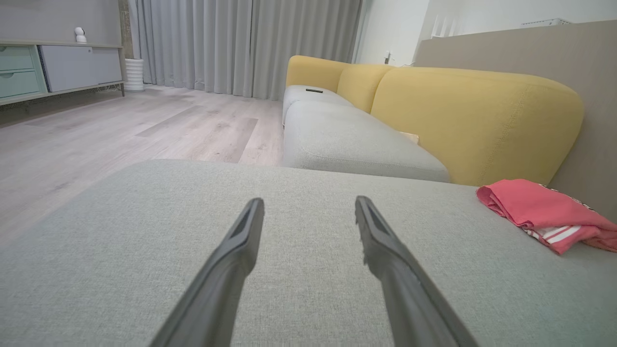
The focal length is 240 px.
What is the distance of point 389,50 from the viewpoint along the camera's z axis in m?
2.251

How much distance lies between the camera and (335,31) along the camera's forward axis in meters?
3.378

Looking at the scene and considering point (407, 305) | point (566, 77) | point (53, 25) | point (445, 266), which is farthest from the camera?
point (53, 25)

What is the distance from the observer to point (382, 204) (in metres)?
0.407

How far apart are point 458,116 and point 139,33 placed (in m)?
4.128

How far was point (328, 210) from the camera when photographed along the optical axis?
365 mm

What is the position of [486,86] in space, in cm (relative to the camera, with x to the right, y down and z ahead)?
(60.4, -32.7, 77.4)

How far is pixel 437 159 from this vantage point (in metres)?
0.878

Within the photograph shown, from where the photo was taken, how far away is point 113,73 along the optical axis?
2.266 m

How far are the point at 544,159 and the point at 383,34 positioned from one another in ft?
7.328

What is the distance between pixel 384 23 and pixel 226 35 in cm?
217.3

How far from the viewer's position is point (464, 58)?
128.2cm

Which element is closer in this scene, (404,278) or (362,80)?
(404,278)

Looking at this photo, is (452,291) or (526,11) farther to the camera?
(526,11)

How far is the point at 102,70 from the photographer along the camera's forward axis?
2.102 m

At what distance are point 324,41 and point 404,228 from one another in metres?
3.756

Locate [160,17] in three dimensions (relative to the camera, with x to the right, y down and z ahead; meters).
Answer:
(-2.018, -2.276, 3.098)
